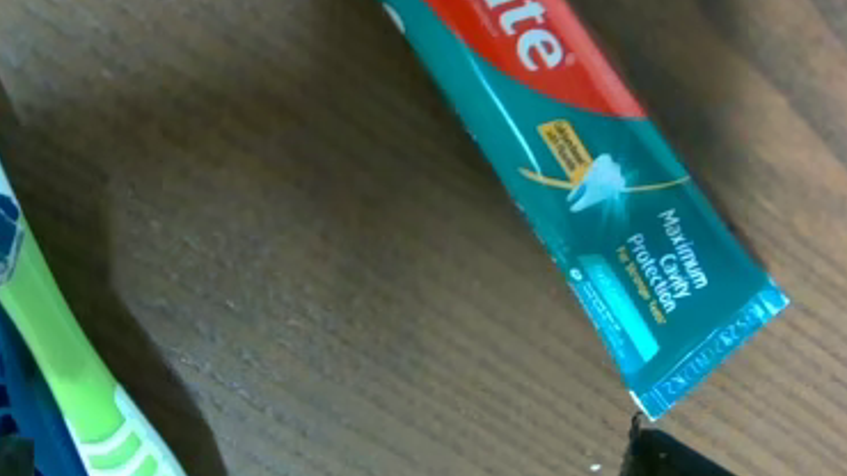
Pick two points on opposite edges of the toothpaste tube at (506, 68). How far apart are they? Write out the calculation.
Physical size ≈ 2.2 cm
Opposite edges: (454, 106), (575, 19)
Apparent size = √((575 - 454)² + (106 - 19)²) = 149 px
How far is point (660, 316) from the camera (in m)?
0.132
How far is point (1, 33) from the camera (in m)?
0.113
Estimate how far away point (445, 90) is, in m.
0.117
